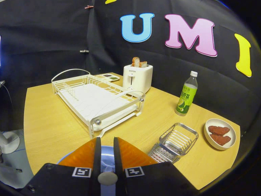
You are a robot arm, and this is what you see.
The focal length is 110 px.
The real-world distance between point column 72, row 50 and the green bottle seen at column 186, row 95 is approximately 1135mm.
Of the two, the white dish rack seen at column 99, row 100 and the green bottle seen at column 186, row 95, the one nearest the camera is the green bottle.
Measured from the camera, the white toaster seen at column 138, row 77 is 533mm away.
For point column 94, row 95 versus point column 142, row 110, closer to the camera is point column 142, row 110.
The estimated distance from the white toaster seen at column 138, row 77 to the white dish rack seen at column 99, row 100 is 230mm.
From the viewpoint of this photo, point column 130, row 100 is 578mm away.
